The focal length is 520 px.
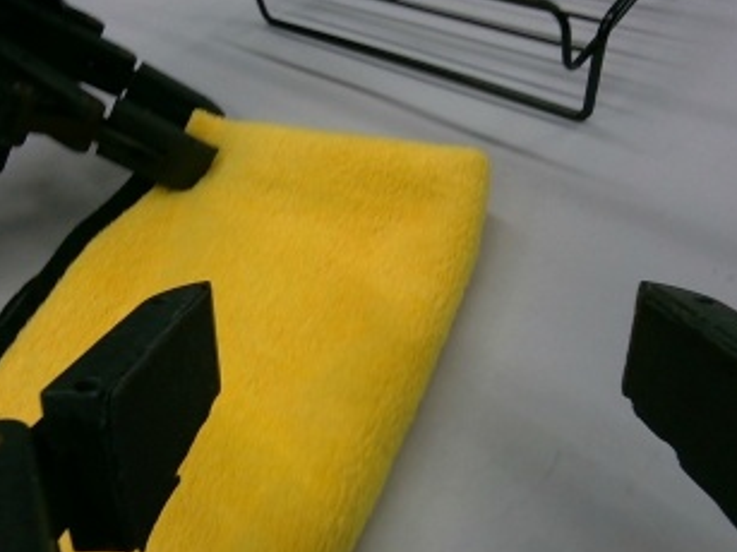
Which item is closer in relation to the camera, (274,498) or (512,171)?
(274,498)

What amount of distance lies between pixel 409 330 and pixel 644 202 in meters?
0.100

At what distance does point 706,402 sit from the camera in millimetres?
76

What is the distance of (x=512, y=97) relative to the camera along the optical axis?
224 millimetres

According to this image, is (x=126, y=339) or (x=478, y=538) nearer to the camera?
(x=126, y=339)

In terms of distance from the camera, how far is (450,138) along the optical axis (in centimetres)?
22.0

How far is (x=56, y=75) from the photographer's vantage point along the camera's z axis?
17.6 cm

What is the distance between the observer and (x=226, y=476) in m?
0.135

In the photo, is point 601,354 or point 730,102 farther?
point 730,102

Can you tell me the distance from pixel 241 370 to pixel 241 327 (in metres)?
0.015

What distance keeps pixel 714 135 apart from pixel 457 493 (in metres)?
0.162

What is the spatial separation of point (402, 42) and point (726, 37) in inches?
5.75

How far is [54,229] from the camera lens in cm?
23.7

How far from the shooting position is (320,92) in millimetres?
257

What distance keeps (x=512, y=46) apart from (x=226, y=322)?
188mm

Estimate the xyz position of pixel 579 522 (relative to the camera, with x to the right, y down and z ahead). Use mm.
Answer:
(53, 62, 130)

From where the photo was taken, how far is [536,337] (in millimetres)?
161

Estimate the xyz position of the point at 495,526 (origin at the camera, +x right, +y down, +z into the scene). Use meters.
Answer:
(0.033, 0.064, 0.133)

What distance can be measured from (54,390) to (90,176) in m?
0.223

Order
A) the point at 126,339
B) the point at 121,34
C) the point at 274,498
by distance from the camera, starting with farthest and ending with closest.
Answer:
the point at 121,34
the point at 274,498
the point at 126,339

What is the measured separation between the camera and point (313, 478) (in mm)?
130

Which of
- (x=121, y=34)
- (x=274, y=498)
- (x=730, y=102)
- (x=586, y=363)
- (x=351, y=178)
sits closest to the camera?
(x=274, y=498)

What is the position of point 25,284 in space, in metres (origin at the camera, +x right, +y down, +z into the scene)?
(-0.142, 0.003, 0.216)
